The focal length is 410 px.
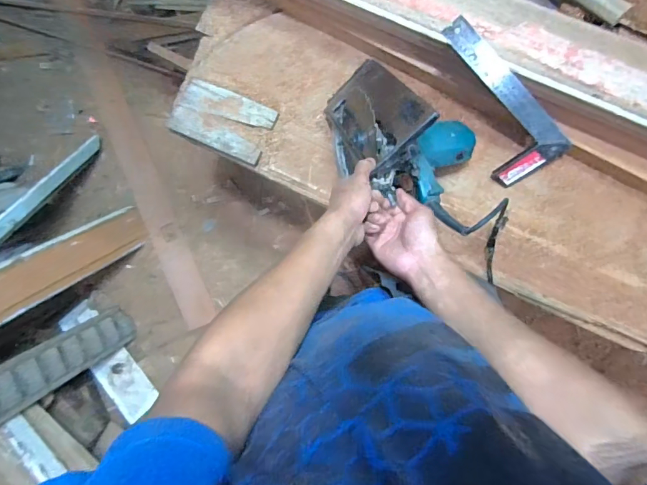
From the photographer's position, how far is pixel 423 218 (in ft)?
1.77

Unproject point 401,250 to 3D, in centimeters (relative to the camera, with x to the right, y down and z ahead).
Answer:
(9.7, 0.7, 54.8)

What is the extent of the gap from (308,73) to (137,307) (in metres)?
1.06

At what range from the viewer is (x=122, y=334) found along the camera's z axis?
1.38 m

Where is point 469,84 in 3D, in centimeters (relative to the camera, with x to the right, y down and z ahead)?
(25.6, -28.3, 73.2)

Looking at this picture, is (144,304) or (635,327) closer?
(635,327)

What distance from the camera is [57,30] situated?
1.43 meters

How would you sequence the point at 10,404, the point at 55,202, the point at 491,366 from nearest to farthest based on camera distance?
the point at 491,366, the point at 10,404, the point at 55,202

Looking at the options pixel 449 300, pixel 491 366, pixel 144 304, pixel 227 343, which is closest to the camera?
pixel 227 343

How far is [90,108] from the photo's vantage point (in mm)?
1387

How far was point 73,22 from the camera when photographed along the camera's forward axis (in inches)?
57.68

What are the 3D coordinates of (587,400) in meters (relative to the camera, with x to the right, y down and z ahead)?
(0.213, 0.126, 0.377)

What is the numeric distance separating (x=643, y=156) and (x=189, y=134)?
801 millimetres

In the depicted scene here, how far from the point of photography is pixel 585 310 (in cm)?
77.4

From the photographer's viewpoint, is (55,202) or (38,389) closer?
(38,389)

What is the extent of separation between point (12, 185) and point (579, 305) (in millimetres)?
1659

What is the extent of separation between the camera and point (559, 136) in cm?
69.7

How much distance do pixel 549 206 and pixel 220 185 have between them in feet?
3.27

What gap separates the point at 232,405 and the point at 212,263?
1.18 metres

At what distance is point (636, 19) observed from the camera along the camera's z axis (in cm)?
82.9

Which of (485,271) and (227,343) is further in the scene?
(485,271)

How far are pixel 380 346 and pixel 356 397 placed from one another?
6.2cm

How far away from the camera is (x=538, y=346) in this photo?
409mm
